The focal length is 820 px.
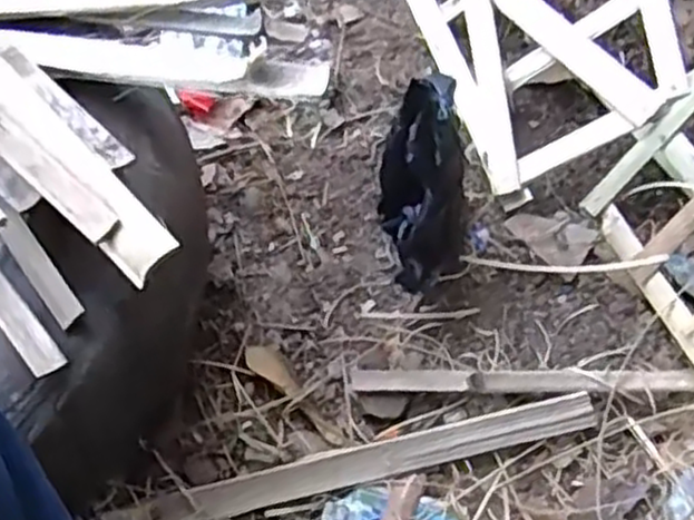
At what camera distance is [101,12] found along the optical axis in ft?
2.330

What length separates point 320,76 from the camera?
616 millimetres

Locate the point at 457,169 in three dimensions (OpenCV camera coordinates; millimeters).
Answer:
(92, -75, 689)

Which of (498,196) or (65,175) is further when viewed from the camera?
(498,196)

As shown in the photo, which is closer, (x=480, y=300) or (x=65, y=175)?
(x=65, y=175)

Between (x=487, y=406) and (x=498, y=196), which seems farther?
(x=498, y=196)

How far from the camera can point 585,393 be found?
0.749m

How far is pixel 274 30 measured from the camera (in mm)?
734

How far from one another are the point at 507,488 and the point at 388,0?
1.897 feet

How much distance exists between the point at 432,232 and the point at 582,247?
19.1cm

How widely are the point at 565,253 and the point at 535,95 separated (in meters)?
0.208

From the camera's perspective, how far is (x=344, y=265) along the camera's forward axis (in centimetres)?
84.2

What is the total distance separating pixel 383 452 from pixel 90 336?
28.7cm

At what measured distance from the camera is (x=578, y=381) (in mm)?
754

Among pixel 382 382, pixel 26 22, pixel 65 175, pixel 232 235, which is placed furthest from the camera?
pixel 232 235

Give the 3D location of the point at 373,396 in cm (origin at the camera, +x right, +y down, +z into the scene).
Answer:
(2.5, 12.8, 76.2)

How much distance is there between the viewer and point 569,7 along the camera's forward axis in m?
0.998

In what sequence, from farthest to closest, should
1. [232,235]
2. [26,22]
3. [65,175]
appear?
[232,235] → [26,22] → [65,175]

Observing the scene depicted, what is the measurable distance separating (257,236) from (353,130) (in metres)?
0.167

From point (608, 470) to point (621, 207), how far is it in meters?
0.286

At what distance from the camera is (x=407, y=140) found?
0.712m

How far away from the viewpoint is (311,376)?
79.1cm

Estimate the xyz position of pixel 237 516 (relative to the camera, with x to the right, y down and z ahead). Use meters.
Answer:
(-0.097, 0.229, 0.729)
